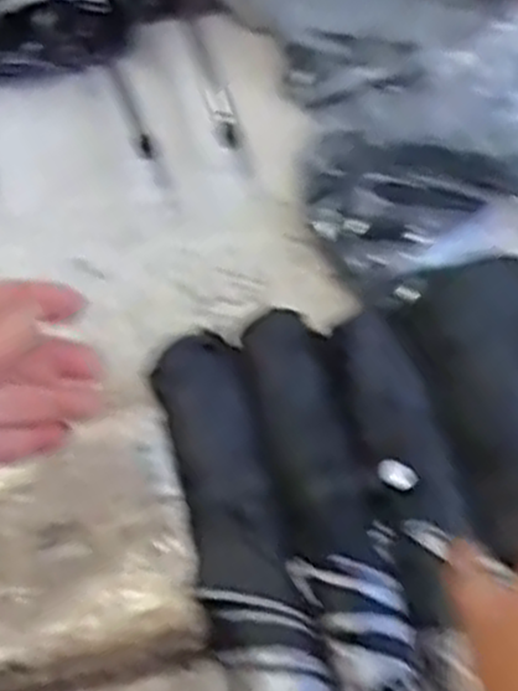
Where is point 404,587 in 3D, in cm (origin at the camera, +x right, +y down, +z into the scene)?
(6.9, 11.4, 45.8)

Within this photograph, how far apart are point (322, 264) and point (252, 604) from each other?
232 millimetres

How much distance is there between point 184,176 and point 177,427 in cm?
22.4

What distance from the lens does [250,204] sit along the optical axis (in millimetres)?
632

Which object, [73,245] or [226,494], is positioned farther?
[73,245]

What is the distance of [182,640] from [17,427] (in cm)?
14.0

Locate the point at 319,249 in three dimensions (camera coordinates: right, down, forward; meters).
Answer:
(0.038, -0.062, 0.606)

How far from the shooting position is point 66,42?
682 mm

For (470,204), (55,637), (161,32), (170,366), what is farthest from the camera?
(161,32)

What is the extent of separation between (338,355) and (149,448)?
0.393 ft

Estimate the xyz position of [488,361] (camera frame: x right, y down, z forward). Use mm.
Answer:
(91, 6, 381)

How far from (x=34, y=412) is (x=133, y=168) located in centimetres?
25.9

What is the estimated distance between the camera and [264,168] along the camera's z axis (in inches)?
25.17

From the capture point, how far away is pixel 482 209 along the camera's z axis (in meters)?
0.605

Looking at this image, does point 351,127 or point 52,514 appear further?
point 351,127

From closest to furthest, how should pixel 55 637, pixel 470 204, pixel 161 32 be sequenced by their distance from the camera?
pixel 55 637, pixel 470 204, pixel 161 32

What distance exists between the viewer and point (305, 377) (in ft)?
1.755

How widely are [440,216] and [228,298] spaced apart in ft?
0.479

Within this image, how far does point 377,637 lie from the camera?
45.0cm

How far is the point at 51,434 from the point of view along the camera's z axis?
423mm

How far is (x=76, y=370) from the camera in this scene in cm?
41.4

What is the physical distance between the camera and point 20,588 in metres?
0.458

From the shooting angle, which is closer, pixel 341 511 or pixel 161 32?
pixel 341 511
